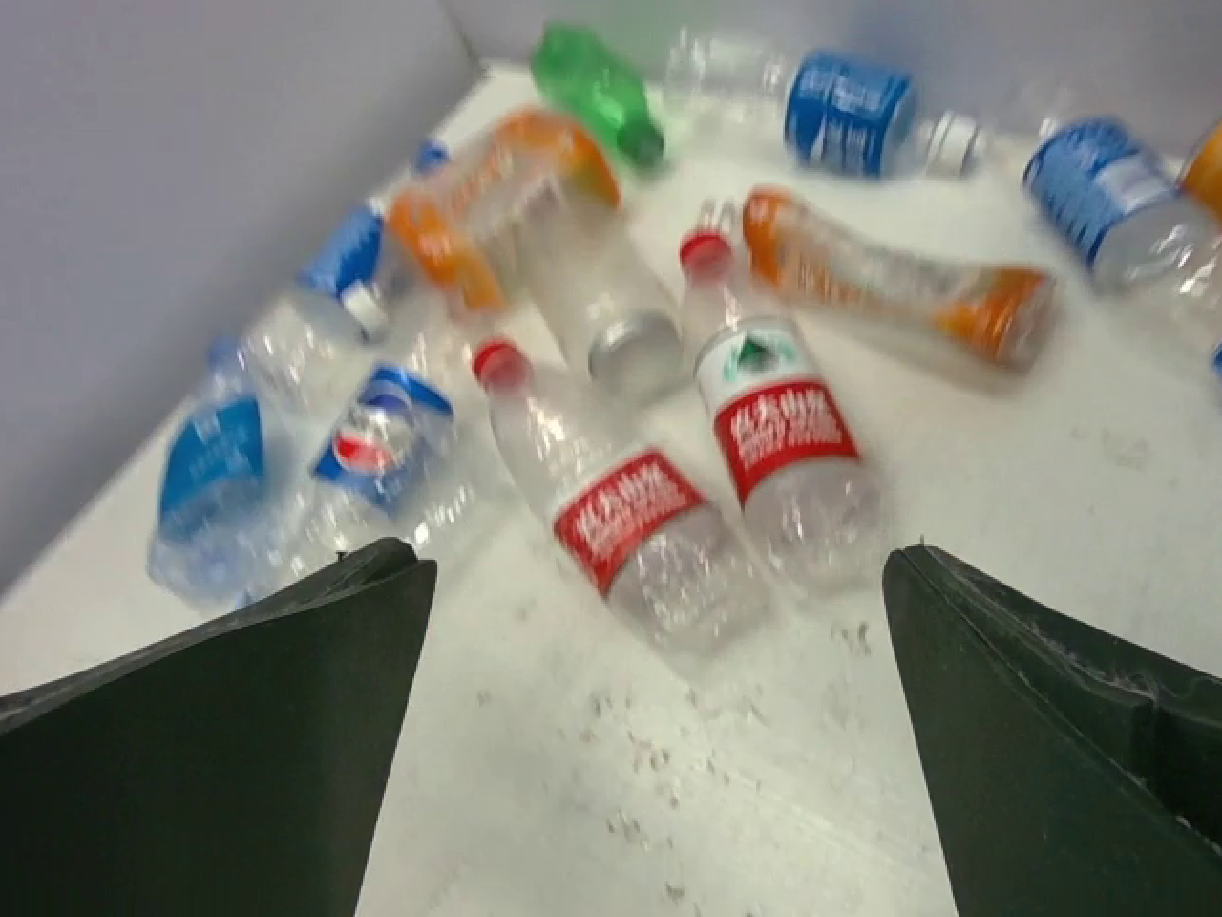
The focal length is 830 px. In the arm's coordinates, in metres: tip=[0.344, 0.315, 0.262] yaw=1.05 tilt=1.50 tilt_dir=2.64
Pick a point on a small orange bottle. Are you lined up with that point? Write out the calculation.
Small orange bottle: pixel (978, 304)
Going straight down, the gripper lands at: (829, 838)
Error right in the picture ≈ 0.106 m
Error up in the picture ≈ 0.222 m
Picture right, in the arm's axes = (cos(yaw), sin(yaw)) = (cos(1.05), sin(1.05)) = (0.498, 0.867)
Picture up, in the arm's axes = (-sin(yaw), cos(yaw)) = (-0.867, 0.498)
Move = error right × picture right + error up × picture up = 0.106 × (0.498, 0.867) + 0.222 × (-0.867, 0.498) = (-0.140, 0.202) m
Goal = tip + move = (0.344, 0.315) + (-0.140, 0.202) = (0.204, 0.517) m
Length of the move = √((-0.140)² + 0.202²) = 0.246 m
Lined up (within 0.02 m)? 0.246 ≥ 0.02, so no
